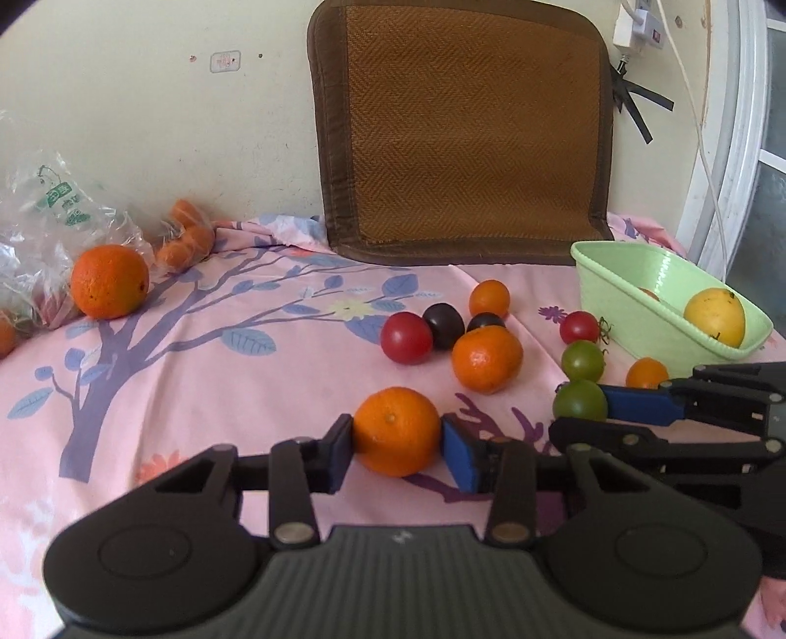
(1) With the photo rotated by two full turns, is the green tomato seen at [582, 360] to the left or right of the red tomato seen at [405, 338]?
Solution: right
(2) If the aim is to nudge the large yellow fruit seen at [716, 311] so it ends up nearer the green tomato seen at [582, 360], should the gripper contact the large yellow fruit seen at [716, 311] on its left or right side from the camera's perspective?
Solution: right
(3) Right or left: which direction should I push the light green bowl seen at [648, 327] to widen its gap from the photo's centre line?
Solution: right
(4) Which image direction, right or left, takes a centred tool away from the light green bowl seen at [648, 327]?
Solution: left
